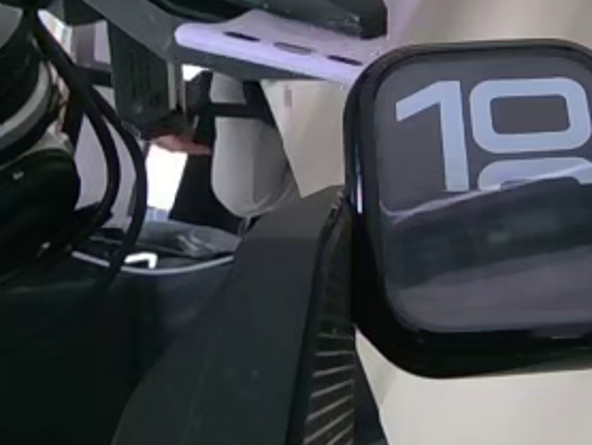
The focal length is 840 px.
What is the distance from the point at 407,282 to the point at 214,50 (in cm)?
4.5

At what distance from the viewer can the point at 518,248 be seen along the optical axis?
0.294 ft

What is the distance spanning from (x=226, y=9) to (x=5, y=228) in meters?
0.262

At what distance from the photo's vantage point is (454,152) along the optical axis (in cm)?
9.5

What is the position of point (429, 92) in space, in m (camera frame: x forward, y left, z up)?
(0.099, -0.016, 0.015)

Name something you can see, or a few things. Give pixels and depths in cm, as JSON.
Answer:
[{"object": "pale lavender flexible strap", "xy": [290, 41], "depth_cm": 11.1}]

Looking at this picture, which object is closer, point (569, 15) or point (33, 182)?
point (569, 15)

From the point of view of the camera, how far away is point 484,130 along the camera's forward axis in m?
0.096

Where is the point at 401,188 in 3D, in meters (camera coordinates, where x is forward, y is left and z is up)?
(0.095, -0.012, 0.004)

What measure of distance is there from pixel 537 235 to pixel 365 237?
0.019 m

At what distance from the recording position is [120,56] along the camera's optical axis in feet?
0.582

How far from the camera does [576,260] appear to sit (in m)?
0.088

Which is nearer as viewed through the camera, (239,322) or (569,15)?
(239,322)

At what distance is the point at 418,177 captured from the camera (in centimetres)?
9.5

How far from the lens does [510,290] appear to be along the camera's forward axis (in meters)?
0.088

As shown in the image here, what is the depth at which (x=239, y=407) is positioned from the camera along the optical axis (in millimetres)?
64

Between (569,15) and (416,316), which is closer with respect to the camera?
(416,316)

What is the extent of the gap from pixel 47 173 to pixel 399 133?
283mm
